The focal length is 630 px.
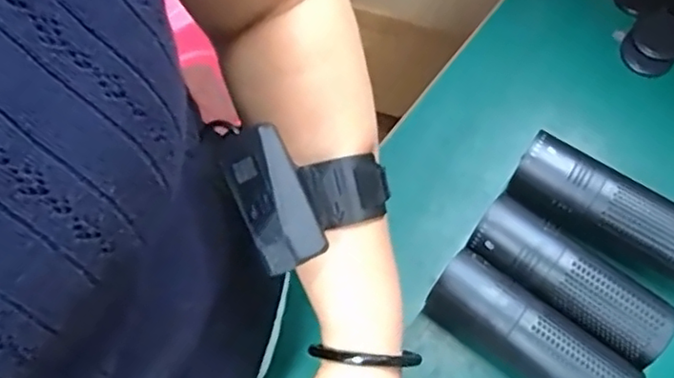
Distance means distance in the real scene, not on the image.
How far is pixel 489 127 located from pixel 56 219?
1.533 ft

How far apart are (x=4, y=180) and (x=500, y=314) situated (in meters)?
0.369

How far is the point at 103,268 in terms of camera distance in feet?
0.609

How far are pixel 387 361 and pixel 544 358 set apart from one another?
170 mm

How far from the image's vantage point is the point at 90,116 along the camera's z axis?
0.171 meters

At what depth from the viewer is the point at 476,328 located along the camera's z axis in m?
0.472

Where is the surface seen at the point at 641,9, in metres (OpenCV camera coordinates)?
(0.299, -0.176, 0.589)

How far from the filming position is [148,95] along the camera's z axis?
0.187 m

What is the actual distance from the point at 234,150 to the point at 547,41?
41.4cm

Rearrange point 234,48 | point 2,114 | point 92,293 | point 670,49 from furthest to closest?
1. point 670,49
2. point 234,48
3. point 92,293
4. point 2,114

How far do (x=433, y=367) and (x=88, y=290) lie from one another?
1.171ft

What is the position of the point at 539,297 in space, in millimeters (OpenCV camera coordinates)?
(156, 84, 465)

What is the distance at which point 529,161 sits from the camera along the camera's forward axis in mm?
496

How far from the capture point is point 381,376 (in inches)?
12.75

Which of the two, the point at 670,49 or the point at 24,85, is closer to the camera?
the point at 24,85

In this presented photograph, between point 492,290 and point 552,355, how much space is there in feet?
0.207

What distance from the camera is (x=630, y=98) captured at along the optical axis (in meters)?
0.564

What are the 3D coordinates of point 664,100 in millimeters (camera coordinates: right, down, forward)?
(307, -83, 556)

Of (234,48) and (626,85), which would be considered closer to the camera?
(234,48)

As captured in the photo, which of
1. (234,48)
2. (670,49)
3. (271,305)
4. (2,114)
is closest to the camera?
(2,114)

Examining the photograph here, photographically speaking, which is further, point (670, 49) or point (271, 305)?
point (670, 49)

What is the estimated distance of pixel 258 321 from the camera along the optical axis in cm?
41.4

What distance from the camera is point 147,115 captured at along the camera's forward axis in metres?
0.187
